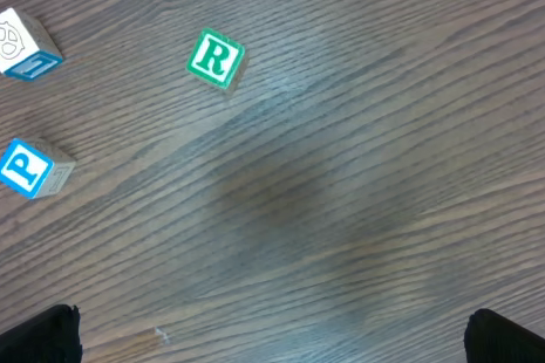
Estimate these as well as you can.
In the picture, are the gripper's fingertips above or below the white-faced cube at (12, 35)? Below
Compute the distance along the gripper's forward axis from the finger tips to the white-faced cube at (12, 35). 0.177m
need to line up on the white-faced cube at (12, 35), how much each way Left by 0.168m, then up by 0.060m
